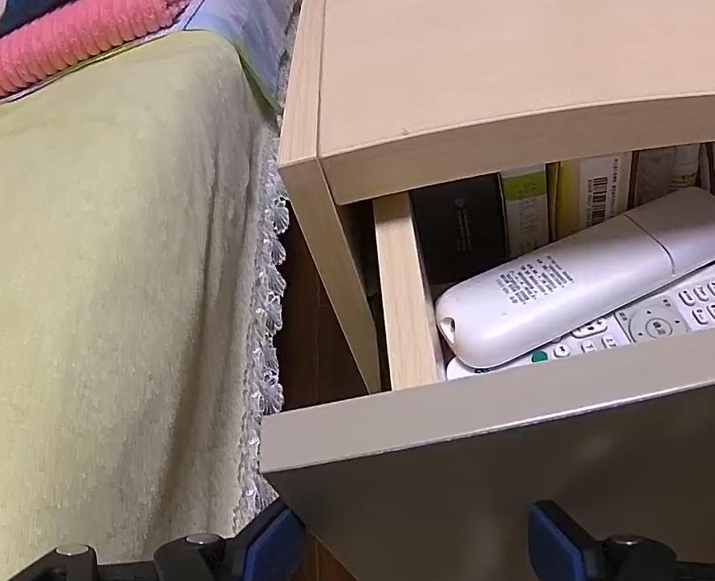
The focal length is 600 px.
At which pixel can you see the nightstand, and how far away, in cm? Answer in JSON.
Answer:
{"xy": [619, 33], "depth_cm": 24.0}

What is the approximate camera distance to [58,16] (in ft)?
2.149

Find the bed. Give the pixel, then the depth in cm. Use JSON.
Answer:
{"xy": [1, 296], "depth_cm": 32.7}

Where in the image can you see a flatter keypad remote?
(698, 313)

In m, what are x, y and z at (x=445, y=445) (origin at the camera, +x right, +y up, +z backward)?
(0.017, -0.029, -0.110)

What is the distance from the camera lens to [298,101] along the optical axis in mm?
251

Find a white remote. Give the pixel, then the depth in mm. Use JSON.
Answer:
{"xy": [587, 276], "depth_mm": 255}

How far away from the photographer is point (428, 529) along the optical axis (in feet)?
0.434

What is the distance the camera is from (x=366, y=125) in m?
0.222

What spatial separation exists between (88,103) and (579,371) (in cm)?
56.3

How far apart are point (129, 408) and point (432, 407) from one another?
250mm

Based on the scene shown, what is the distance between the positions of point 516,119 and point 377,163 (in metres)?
0.053

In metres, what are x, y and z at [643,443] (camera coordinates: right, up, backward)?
(0.059, -0.030, -0.111)

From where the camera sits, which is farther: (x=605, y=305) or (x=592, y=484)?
(x=605, y=305)

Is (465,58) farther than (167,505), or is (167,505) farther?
(167,505)

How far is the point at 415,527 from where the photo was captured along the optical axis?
0.132m

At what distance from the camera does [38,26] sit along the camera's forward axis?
0.658 meters

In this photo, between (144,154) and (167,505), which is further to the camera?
(144,154)

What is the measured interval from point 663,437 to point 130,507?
0.275 m

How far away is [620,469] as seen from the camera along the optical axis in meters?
0.117

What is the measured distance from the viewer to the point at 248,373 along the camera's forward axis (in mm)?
537
